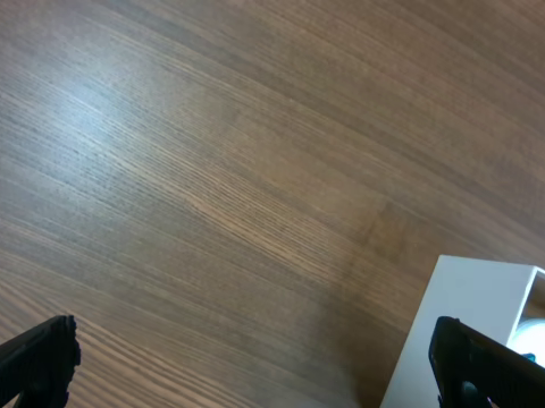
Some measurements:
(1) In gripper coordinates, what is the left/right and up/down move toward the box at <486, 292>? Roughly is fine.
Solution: right 18 cm, down 11 cm
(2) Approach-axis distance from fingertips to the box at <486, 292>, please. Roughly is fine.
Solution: around 15 cm
